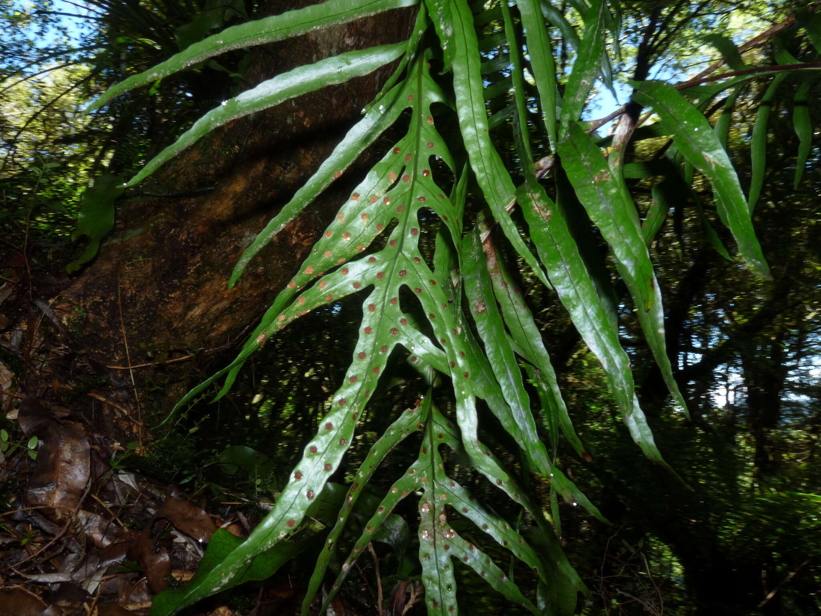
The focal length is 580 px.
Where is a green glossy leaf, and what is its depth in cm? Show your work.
Position in the image: (620, 238)
Endpoints: (573, 125), (686, 411)
Size in the image = √((686 - 573)² + (411 - 125)²) = 308 px
Actual size ≈ 17.3 cm
Distance from the camera = focal length · actual size / size in the image = 580 · 17.3 / 308 = 32.6 cm
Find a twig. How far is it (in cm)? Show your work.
Position in the image: (709, 69)
Endpoints: (588, 131), (795, 20)
Size in the image = √((795 - 588)² + (131 - 20)²) = 235 px
Actual size ≈ 17.1 cm
Distance from the camera = focal length · actual size / size in the image = 580 · 17.1 / 235 = 42.2 cm
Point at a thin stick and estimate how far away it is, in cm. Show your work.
Position in the image: (128, 354)
Endpoints: (116, 267), (141, 444)
Size in the image = √((141 - 116)² + (444 - 267)²) = 179 px
Actual size ≈ 18.5 cm
Distance from the camera = focal length · actual size / size in the image = 580 · 18.5 / 179 = 59.9 cm
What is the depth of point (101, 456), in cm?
56.3
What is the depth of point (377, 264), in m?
0.351
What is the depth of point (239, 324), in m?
0.649
